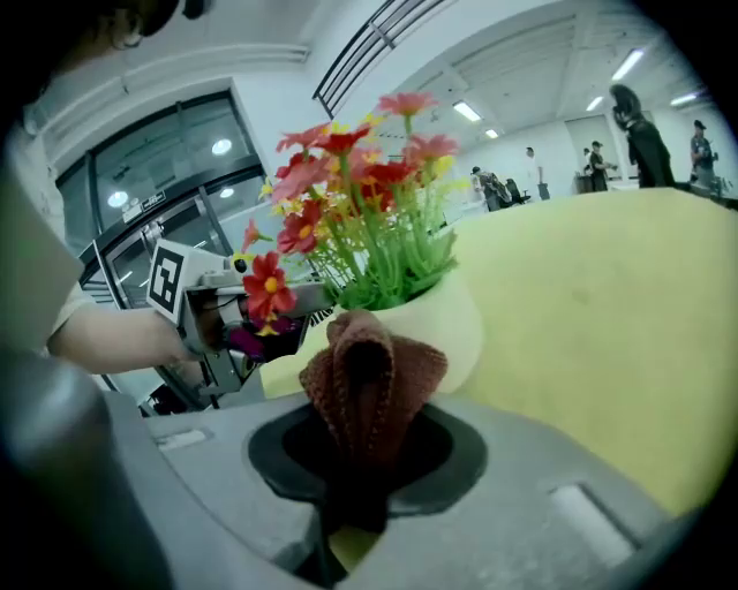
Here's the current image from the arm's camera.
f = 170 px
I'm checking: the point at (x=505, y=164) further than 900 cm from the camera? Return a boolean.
false
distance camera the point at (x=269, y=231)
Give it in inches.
88 in
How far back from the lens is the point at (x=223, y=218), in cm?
185 cm
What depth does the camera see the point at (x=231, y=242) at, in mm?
1938 mm
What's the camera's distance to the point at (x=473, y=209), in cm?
371 cm
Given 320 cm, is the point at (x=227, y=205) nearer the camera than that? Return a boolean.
true
